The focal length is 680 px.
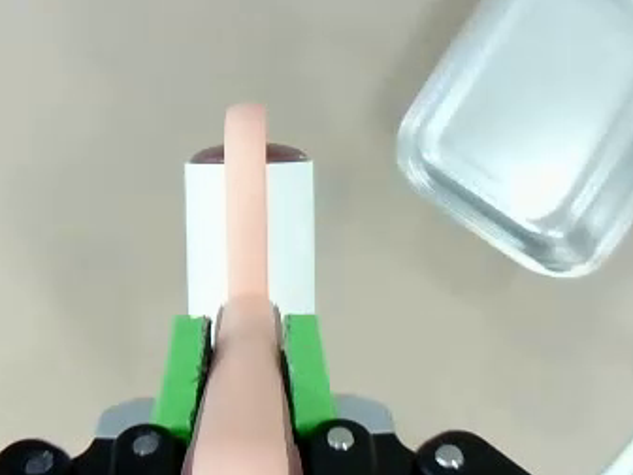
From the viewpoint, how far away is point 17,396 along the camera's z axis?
0.475m

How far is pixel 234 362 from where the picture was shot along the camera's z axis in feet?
0.441

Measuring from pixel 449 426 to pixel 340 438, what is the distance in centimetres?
33.9

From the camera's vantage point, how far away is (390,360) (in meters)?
0.429

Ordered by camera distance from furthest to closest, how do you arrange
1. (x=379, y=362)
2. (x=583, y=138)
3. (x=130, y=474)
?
(x=379, y=362) → (x=583, y=138) → (x=130, y=474)

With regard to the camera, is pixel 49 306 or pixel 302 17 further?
pixel 49 306

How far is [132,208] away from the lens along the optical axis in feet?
1.423

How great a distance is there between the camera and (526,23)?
0.379 metres

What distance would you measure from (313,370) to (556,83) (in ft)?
1.013

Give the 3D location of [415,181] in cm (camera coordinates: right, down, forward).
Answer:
(5.1, -2.8, 35.0)

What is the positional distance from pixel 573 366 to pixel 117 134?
0.329 metres

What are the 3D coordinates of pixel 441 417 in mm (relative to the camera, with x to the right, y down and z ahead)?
(82, 117, 431)

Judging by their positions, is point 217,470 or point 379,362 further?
point 379,362

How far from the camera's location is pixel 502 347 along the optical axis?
417 millimetres

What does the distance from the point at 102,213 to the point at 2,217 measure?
0.081 meters

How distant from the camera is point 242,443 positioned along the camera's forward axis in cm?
11.3

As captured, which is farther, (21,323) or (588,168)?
(21,323)

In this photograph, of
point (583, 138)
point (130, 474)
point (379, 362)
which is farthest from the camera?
point (379, 362)

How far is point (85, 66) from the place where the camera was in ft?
1.382

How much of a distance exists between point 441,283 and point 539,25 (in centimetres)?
16.6

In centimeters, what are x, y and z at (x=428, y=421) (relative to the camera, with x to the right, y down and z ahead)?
(7.4, 11.9, 43.2)

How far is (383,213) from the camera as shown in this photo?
0.412m

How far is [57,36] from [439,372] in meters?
0.333
